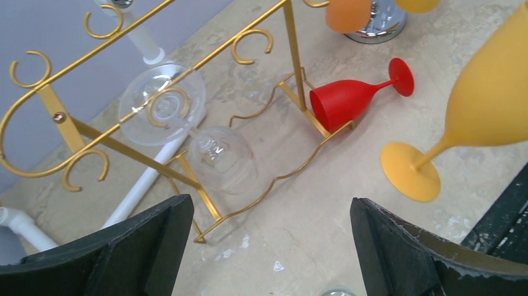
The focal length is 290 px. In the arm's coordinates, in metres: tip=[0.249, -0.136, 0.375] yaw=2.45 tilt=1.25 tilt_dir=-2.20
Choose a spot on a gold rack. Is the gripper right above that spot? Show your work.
Gold rack: at (74, 128)
Going straight down, the gripper lands at: (317, 252)
Error right in the picture ~ -0.166 m
Error up in the picture ~ 0.070 m
Picture right, in the arm's axes = (cos(yaw), sin(yaw)) = (cos(2.45), sin(2.45)) = (-0.770, 0.638)
Picture up, in the arm's axes = (-sin(yaw), cos(yaw)) = (-0.638, -0.770)
Move = error right * picture right + error up * picture up = -0.166 * (-0.770, 0.638) + 0.070 * (-0.638, -0.770) = (0.083, -0.160) m
New position = tip + move = (0.249, -0.136) + (0.083, -0.160) = (0.332, -0.296) m
Length of the move = sqrt(0.083**2 + (-0.160)**2) = 0.180 m
Lined up (within 0.02 m)? 0.180 >= 0.02, so no
